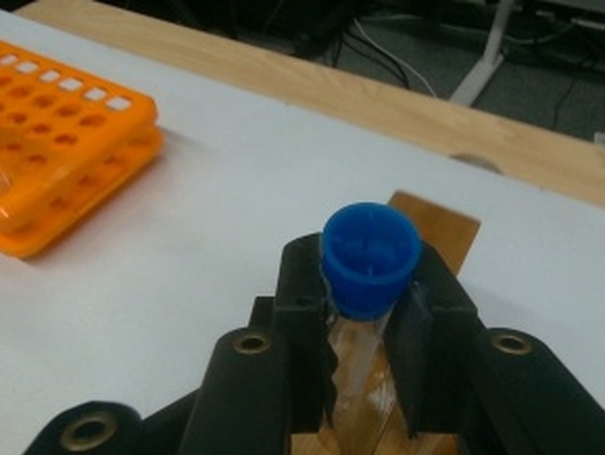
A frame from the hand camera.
1. Would cropping away the right half of the photo leave the part of the orange rack @ x=69, y=130 in it?
yes
2. Which side edge, left or right, would the orange rack @ x=69, y=130 leave the frame through if it took the longest horizontal path out?
right
